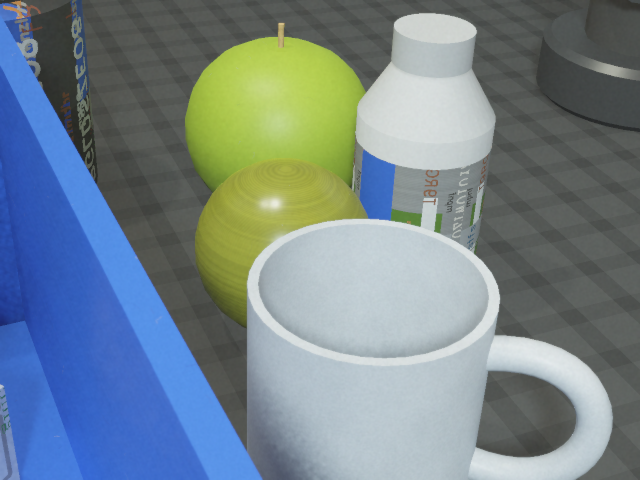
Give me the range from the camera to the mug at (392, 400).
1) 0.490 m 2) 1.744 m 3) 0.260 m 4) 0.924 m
3)
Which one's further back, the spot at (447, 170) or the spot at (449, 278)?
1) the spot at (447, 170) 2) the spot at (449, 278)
1)
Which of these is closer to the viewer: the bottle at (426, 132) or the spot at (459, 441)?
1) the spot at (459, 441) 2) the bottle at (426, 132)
1)
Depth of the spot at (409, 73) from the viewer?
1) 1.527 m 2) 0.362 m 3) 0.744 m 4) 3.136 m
2)
